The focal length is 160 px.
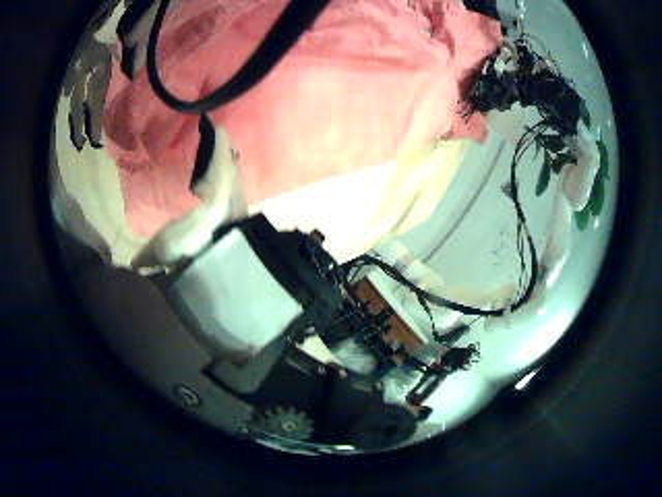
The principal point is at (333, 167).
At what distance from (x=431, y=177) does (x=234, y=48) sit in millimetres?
543

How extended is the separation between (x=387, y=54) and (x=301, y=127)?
0.125 m

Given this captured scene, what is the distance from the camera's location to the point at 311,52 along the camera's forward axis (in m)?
0.113

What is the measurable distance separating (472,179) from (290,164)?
1.274 m

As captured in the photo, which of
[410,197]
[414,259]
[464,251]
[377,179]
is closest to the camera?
[377,179]

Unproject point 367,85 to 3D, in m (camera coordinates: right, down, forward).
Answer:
(0.036, -0.088, 0.155)

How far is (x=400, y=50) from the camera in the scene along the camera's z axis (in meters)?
0.143

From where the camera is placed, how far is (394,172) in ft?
0.991

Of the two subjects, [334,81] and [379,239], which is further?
[379,239]

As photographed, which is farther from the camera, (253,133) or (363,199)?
(363,199)

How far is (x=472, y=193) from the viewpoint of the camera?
34.81 inches

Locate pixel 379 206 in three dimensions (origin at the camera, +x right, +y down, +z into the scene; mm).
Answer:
(104, 86, 339)

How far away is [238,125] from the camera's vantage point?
0.371 ft

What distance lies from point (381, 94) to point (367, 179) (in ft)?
0.463

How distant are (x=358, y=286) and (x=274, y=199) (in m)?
1.867

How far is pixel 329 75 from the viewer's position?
132 mm

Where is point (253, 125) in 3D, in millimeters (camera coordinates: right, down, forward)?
(-67, -35, 119)

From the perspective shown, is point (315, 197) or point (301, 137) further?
point (315, 197)

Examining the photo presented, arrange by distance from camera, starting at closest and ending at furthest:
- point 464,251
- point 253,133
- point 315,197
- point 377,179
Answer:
point 253,133, point 315,197, point 377,179, point 464,251

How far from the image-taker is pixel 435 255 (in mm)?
1093

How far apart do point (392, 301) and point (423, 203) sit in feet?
4.983

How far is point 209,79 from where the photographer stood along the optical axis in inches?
3.35

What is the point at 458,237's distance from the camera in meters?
0.956
